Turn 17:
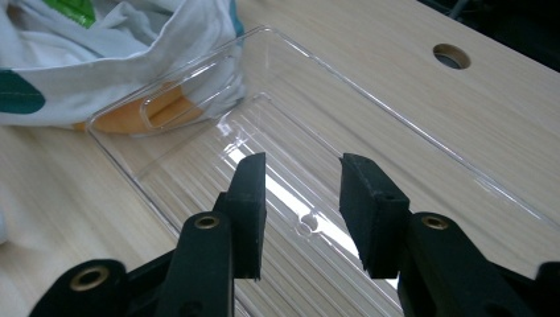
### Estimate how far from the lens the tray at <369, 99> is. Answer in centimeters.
31.1

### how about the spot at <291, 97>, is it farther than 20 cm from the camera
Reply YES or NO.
YES

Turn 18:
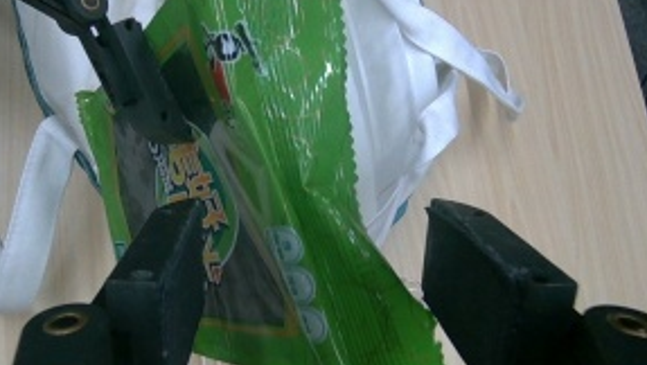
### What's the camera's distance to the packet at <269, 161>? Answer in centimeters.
11.3

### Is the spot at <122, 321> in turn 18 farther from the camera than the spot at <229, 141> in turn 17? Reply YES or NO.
NO

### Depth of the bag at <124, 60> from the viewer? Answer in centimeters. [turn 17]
16.5

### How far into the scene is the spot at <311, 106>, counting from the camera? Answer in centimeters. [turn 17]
29.7

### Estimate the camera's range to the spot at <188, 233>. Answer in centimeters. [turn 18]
8.5

